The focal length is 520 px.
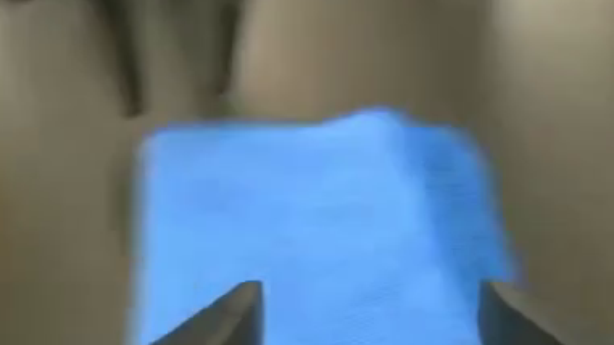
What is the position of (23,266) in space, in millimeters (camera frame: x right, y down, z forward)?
(-133, 44, 246)

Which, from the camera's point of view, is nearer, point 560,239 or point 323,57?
point 560,239

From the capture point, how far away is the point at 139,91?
0.251 m

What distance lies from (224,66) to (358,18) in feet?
0.500

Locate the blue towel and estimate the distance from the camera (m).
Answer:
(321, 270), 0.221 m

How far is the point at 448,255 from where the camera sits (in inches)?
8.47

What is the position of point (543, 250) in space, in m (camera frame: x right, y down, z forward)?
(0.099, 0.033, 0.213)

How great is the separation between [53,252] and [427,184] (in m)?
0.180

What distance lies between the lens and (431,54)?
0.314 m

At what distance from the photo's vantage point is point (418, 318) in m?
0.199

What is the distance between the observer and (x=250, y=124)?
0.289 m

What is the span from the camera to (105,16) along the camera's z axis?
0.240m

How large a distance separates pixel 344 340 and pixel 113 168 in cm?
16.0

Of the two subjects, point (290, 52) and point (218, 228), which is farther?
point (290, 52)

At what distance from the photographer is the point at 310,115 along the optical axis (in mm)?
291

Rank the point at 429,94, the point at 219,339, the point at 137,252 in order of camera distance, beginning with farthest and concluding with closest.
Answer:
1. the point at 429,94
2. the point at 137,252
3. the point at 219,339

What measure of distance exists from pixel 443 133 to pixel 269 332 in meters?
0.134

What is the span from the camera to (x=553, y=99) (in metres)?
0.274
